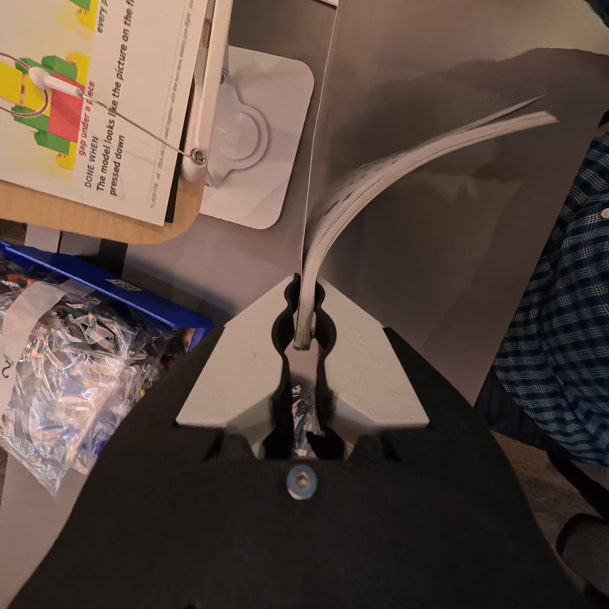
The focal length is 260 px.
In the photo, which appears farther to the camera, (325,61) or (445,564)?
(325,61)

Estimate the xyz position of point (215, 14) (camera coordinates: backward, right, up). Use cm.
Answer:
(-18.2, -6.4, 20.7)

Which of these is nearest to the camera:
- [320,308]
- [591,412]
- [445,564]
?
[445,564]

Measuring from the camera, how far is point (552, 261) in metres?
0.343

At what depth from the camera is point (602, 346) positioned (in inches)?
10.54

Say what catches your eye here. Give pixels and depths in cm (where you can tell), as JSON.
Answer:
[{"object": "blue bin", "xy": [115, 283]}, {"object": "thick instruction booklet", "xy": [377, 180], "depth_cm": 12.4}]

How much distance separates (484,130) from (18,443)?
1.650ft

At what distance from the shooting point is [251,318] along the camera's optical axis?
9.9cm

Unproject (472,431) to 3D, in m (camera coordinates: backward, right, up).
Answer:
(-0.061, 0.040, -0.031)

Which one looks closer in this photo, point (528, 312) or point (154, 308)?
point (154, 308)

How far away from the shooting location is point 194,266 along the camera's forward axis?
39.6cm

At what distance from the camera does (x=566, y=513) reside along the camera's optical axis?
104.6cm

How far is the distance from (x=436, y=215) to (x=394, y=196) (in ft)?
0.203

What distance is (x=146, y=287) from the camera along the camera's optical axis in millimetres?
409

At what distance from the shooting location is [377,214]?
1.159 ft

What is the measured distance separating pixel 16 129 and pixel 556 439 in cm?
64.5

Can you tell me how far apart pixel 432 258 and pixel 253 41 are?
384 millimetres

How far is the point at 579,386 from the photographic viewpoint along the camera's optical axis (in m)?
0.312
